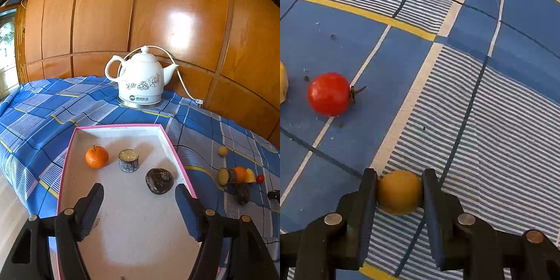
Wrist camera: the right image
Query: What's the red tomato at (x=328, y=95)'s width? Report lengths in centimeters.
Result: Around 2.7 cm across.
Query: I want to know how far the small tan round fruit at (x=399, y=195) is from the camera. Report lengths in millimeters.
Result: It's about 107 mm away.
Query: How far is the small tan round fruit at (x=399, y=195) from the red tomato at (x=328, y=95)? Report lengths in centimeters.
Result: Around 6.6 cm, point to point.
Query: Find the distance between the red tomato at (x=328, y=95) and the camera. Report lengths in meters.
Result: That's 0.125 m.
